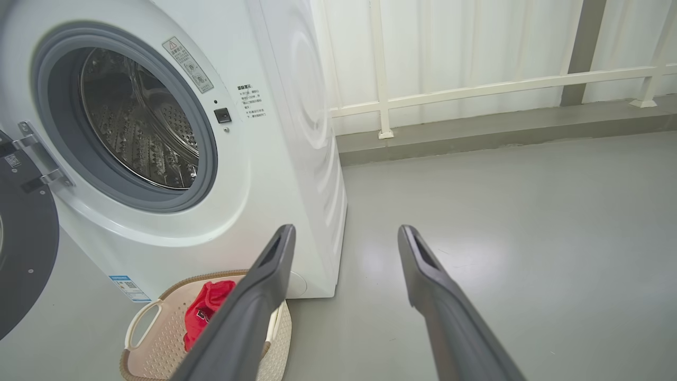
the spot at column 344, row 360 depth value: 55.1 centimetres.
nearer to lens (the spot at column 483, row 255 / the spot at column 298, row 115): The spot at column 298, row 115.
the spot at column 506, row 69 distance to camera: 122.0 centimetres.
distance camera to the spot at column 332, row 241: 70.1 centimetres.
